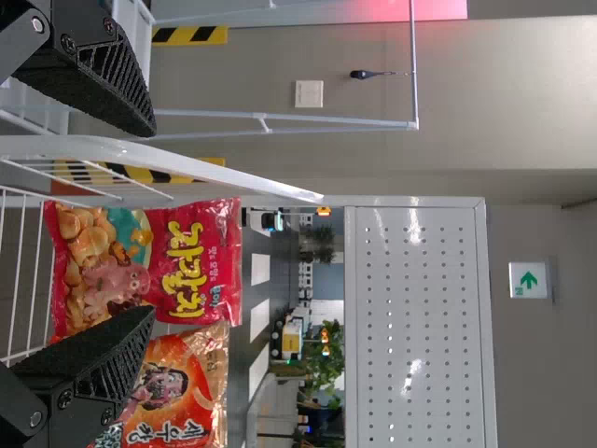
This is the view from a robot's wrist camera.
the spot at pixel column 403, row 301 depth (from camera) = 19.1 in
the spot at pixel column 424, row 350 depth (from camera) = 18.8 in
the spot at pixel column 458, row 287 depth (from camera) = 19.1 in
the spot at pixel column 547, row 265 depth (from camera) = 88.9 in
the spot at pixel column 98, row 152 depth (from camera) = 10.8 in
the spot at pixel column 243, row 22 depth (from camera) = 63.8 in
